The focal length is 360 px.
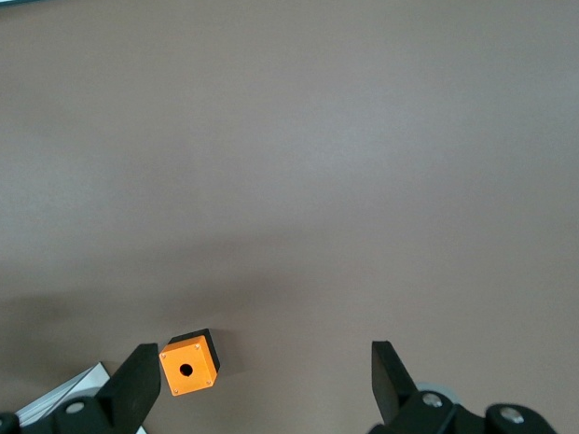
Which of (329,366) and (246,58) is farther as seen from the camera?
(329,366)

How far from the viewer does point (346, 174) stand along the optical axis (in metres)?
0.616

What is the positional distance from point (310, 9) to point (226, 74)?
0.173 meters

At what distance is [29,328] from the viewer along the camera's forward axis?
0.654 metres

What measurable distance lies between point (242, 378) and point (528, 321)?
52.3cm

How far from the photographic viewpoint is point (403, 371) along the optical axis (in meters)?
0.122

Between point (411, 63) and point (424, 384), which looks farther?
point (424, 384)

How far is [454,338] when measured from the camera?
2.107 feet

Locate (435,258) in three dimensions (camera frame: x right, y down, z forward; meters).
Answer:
(0.255, 0.072, 0.627)

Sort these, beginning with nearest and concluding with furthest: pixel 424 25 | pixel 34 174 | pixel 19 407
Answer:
pixel 424 25
pixel 34 174
pixel 19 407

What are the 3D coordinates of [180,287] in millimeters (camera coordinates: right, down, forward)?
(-194, 126, 641)

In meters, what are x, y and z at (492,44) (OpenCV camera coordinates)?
(0.334, -0.283, 0.587)

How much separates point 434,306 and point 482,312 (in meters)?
0.086

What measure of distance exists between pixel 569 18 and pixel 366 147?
0.382 m

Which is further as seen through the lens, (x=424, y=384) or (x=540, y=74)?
(x=424, y=384)

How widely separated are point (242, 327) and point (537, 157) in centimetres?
58.7

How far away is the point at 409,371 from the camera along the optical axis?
650 mm

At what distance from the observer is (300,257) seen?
0.632 metres

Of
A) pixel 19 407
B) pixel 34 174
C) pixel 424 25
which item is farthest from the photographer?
pixel 19 407

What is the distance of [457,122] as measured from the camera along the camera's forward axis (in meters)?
0.602

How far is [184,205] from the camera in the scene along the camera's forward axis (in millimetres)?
626

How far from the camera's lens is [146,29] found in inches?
23.43

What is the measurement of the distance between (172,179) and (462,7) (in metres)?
0.559
